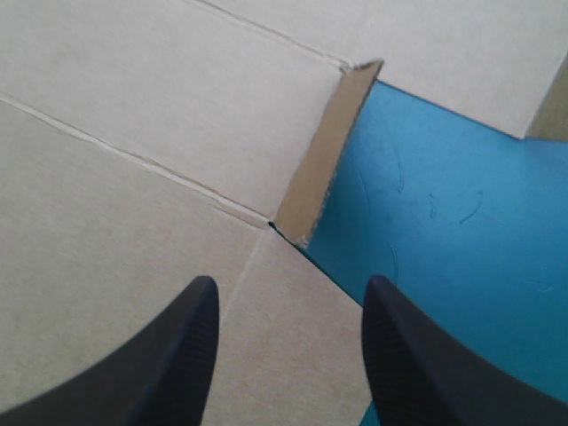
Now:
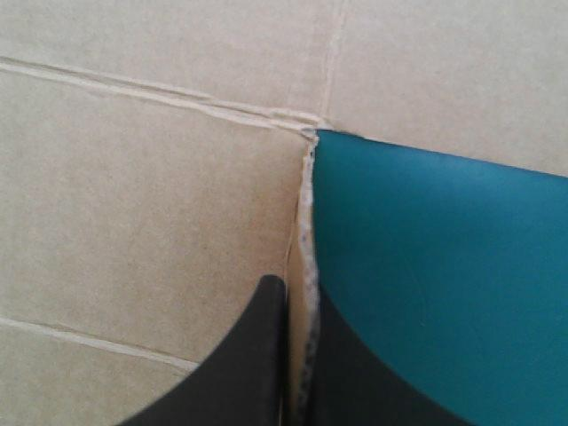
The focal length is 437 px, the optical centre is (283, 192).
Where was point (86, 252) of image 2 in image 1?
[203, 119]
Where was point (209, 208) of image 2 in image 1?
[287, 99]
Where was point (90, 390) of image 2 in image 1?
[176, 219]
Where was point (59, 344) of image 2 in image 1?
[165, 182]
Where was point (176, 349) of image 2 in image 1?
[243, 193]
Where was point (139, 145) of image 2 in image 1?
[255, 56]
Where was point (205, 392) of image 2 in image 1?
on the gripper
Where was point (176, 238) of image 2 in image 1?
[262, 116]
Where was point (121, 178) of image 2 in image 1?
[239, 75]
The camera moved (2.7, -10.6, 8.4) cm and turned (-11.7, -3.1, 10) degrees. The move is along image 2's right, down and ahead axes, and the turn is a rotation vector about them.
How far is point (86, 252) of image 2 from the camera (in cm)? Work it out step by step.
Match in image 1: (203, 119)
Lens distortion: small
Without the rotation = (203, 119) rotated by (11.7, 3.1, -10) degrees = (204, 38)
Disparity in y = 38 - 252 = -214 px
Pixels from centre = 38 - 192 = -154 px
Depth = (focal length * move down - pixels from centre * move ahead) / disparity = (437 * (-10.6) - (-154) * 8.4) / (-214) = (-4632.2 - (-1293.6)) / (-214) = -3338.6 / (-214) = 15.6 cm
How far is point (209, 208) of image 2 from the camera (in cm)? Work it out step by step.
Match in image 1: (287, 99)
Lens distortion: small
Without the rotation = (287, 99) rotated by (11.7, 3.1, -10) degrees = (286, -1)
Disparity in y = -1 - 208 = -209 px
Pixels from centre = -1 - 192 = -193 px
Depth = (focal length * move down - pixels from centre * move ahead) / disparity = (437 * (-10.6) - (-193) * 8.4) / (-209) = (-4632.2 - (-1621.2)) / (-209) = -3011 / (-209) = 14.4 cm
